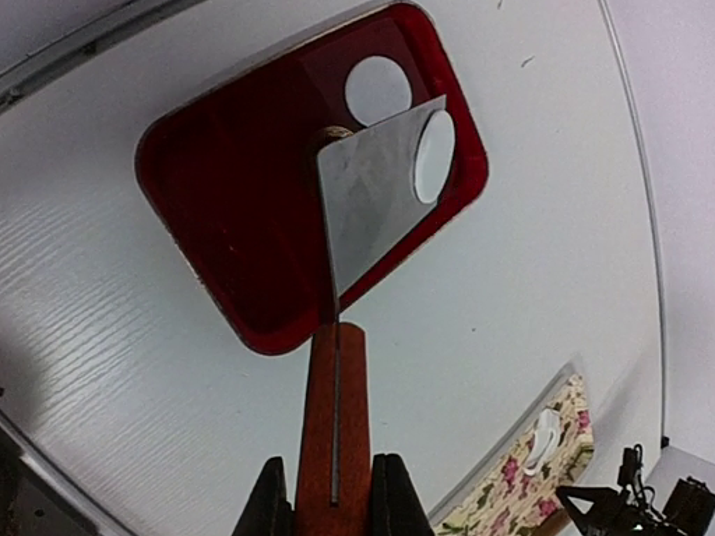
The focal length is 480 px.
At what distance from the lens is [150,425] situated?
0.943ft

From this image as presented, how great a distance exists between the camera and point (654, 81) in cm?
51.6

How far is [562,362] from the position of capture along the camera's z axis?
0.533 m

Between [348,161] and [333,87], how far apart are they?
13.5cm

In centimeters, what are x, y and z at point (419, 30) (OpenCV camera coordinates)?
(4.9, -17.9, 32.8)

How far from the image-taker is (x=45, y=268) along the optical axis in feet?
0.772

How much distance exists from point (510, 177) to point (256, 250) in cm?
25.1

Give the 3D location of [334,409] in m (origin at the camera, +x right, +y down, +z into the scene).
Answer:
(-0.005, 0.031, 0.102)

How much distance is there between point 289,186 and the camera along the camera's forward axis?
30.3cm

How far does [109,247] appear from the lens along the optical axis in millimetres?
254

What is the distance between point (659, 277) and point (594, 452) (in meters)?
0.303

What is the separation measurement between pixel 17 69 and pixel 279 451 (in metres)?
0.319

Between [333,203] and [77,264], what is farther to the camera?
[77,264]

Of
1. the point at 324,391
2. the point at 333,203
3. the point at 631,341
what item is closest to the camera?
the point at 324,391

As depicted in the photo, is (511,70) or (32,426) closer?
(32,426)

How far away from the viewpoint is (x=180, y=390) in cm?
29.5

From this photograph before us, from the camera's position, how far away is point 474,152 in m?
0.375

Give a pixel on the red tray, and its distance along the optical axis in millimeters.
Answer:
(228, 208), 284 millimeters

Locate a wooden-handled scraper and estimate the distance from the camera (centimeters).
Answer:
(374, 196), 21.7 centimeters
